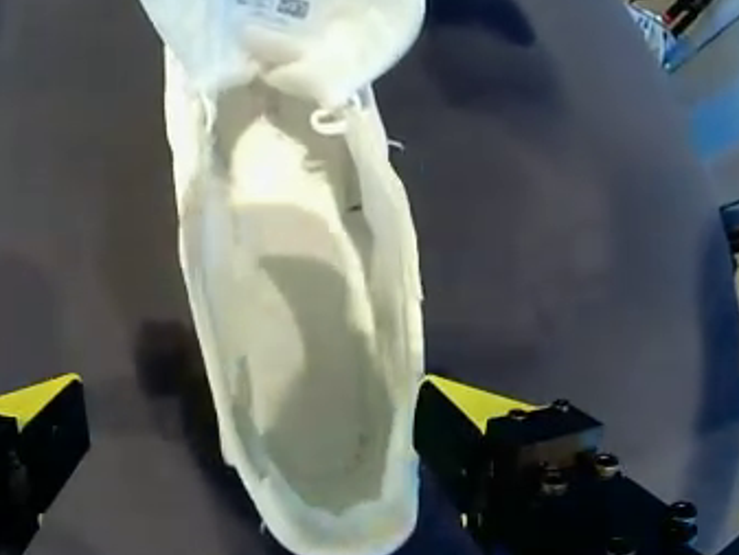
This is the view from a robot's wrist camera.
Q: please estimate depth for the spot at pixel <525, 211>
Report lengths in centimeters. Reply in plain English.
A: The spot at pixel <525, 211> sits 26.9 centimeters from the camera.
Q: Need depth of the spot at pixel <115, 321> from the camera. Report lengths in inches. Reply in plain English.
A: The distance between the lens and the spot at pixel <115, 321> is 8.5 inches.
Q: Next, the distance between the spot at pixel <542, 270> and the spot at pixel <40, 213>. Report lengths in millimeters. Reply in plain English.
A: distance from the spot at pixel <542, 270> to the spot at pixel <40, 213> is roughly 296 millimeters
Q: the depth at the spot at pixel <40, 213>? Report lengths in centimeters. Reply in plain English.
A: Looking through the camera, the spot at pixel <40, 213> is about 21.2 centimeters away.
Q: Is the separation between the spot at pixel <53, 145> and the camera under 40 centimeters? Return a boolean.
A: true
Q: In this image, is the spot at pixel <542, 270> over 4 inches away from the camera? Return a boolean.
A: true
